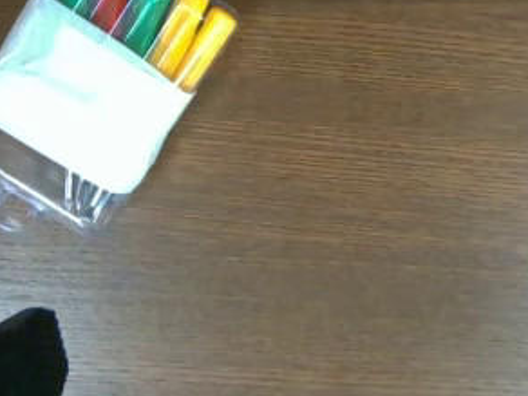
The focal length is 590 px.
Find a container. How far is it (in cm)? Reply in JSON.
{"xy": [120, 31], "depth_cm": 22.2}
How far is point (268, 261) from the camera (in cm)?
25.8
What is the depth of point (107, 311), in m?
0.262
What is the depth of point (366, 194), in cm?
25.4
